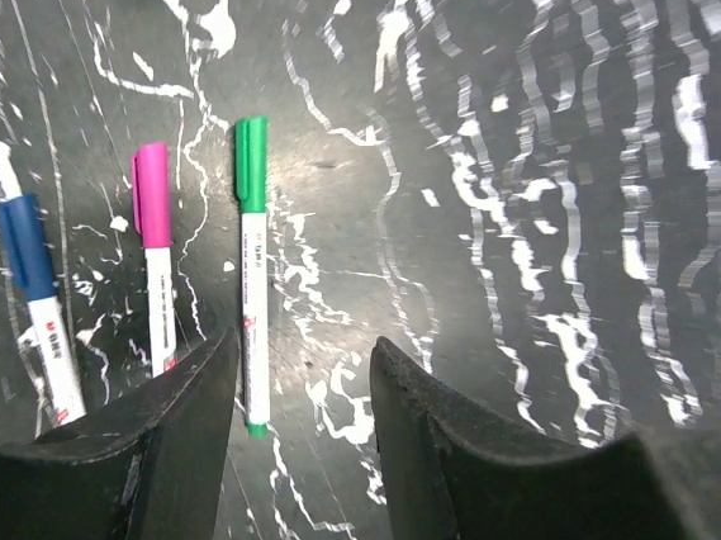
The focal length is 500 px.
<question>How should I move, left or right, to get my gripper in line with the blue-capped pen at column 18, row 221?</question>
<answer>left</answer>
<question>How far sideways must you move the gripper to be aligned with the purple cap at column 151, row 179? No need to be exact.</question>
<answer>left by 6cm</answer>
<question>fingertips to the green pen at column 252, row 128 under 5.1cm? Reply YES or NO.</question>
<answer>NO</answer>
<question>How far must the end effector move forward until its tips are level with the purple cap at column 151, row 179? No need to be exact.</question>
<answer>roughly 7cm</answer>
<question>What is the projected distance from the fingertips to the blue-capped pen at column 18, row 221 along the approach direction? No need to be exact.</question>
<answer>roughly 5cm</answer>
